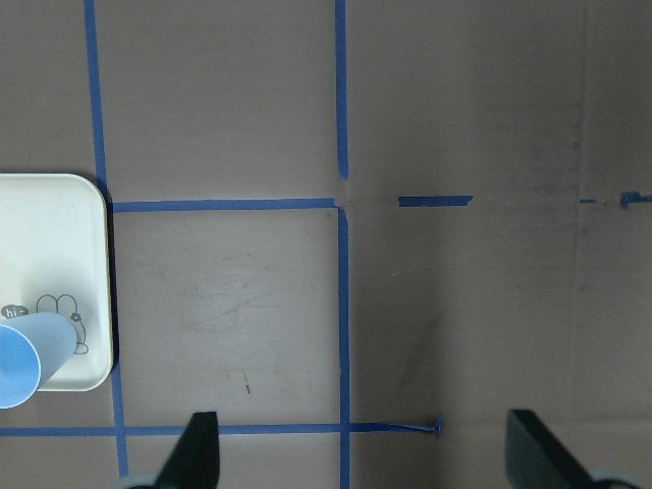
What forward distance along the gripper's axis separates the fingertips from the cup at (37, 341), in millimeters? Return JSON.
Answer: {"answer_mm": 252}
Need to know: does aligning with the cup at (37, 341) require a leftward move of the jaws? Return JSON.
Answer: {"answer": true}
